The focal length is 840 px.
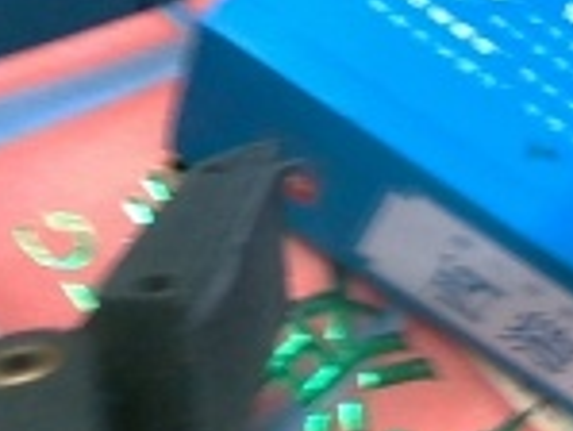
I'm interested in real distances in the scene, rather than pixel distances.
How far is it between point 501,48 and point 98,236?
2.45 inches

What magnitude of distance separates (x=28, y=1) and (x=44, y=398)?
126 millimetres

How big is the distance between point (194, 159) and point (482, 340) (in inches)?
2.00

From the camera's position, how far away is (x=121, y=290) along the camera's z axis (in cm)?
7.1

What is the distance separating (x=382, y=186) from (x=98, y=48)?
5.9 cm

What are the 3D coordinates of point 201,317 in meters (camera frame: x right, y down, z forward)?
(-0.006, 0.008, 0.069)

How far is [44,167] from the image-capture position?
0.415ft

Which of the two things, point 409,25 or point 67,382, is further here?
point 409,25

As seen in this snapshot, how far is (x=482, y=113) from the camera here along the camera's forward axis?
0.112m

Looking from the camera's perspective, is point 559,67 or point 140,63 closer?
point 559,67

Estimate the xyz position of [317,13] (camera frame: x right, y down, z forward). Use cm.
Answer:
(0.4, -2.6, 10.5)

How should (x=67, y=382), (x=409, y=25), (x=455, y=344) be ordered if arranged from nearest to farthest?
(x=67, y=382) → (x=409, y=25) → (x=455, y=344)

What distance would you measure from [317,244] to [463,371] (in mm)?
30

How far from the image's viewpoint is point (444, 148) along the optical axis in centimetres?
11.1

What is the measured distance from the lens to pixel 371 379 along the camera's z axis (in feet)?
0.404

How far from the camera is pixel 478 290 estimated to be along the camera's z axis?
118 millimetres

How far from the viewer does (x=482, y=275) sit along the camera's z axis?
11.6 cm

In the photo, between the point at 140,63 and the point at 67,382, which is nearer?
the point at 67,382

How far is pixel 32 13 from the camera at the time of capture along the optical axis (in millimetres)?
176

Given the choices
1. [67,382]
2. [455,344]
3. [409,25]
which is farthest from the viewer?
[455,344]

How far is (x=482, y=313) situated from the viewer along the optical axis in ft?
0.398

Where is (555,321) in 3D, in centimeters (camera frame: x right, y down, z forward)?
(3.8, 1.5, 11.4)
